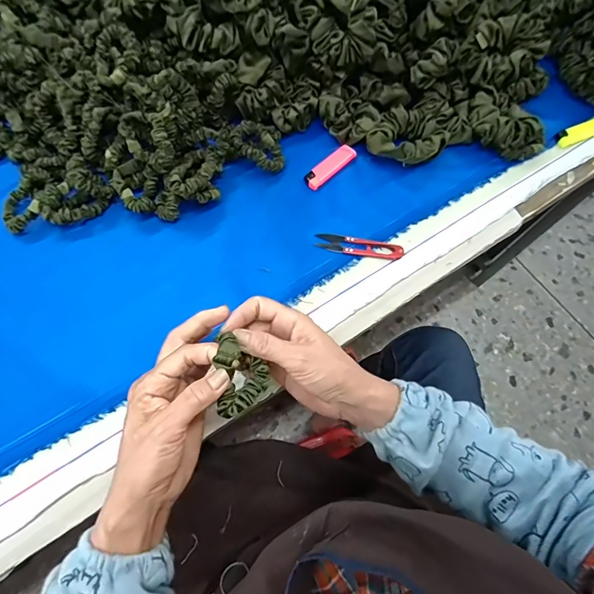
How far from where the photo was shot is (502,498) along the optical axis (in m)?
0.316

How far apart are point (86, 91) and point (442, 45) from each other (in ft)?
1.429

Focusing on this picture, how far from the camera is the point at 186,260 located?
1.472 feet

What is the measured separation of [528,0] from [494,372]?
3.264 feet

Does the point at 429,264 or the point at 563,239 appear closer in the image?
the point at 429,264

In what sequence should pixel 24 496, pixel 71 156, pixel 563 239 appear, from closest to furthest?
pixel 24 496 < pixel 71 156 < pixel 563 239

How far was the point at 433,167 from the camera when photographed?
52.9 cm

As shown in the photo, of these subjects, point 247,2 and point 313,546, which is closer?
point 313,546

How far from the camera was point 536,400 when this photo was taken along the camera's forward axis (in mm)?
1233

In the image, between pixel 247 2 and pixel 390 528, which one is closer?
pixel 390 528

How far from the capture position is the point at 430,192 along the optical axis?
1.664ft

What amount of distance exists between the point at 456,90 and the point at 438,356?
1.288 ft

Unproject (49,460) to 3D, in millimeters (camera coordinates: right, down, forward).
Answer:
(-221, 146, 341)

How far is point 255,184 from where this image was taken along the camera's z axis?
0.481 m

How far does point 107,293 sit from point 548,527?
46.9cm

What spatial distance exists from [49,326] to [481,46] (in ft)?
2.148

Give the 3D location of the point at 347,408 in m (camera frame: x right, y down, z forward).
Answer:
(0.041, 0.090, 0.315)

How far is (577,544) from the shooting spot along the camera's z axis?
0.291m

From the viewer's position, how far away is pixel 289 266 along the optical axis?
43.9cm

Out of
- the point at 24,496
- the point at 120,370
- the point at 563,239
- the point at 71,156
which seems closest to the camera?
the point at 24,496

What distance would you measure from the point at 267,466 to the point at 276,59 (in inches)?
22.53

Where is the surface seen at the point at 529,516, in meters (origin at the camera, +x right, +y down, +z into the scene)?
(0.183, 0.173, 0.310)

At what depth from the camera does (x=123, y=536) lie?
26.1 cm
